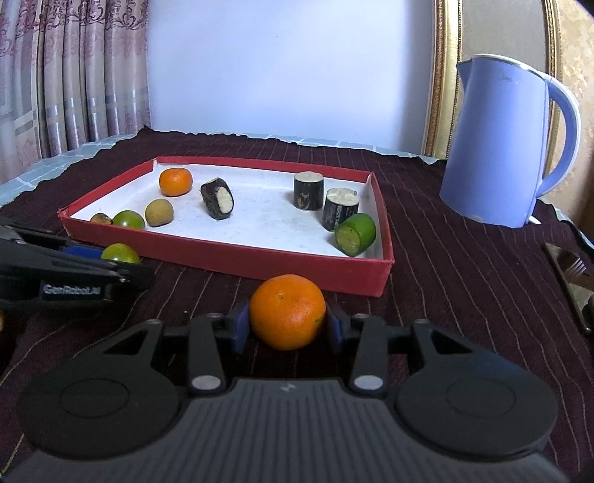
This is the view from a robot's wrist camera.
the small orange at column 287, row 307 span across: 3.6 cm
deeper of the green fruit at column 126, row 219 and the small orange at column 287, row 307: The green fruit
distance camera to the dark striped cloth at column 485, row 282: 19.8 cm
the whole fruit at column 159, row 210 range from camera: 25.8 cm
